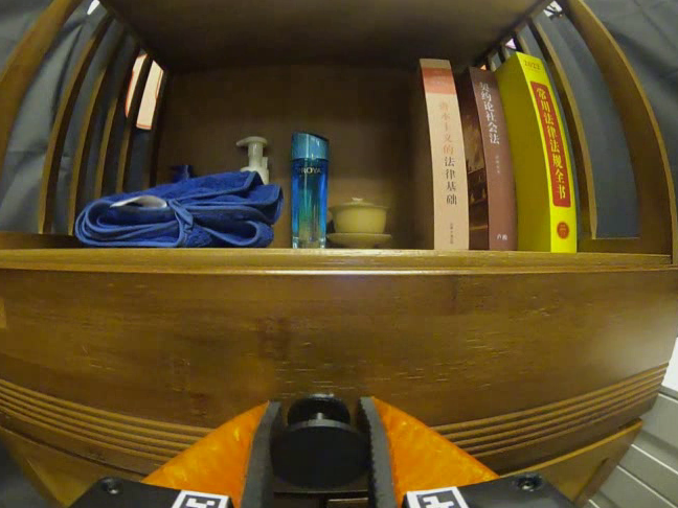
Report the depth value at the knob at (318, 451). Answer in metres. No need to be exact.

The camera sees the knob at (318, 451) at a depth of 0.10 m.

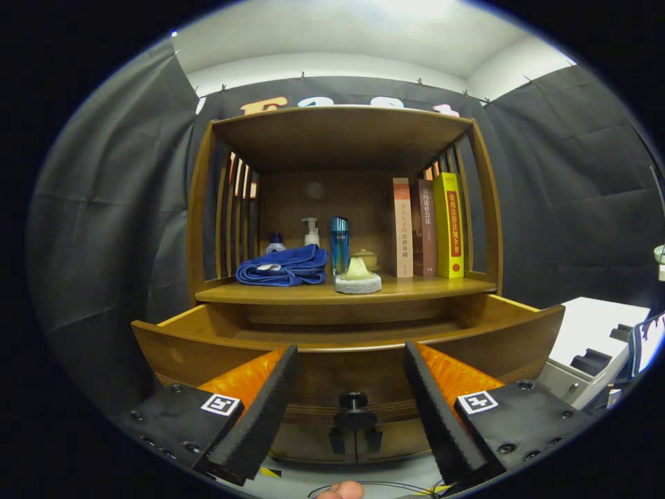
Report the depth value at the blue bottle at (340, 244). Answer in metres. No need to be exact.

The camera sees the blue bottle at (340, 244) at a depth of 0.71 m.

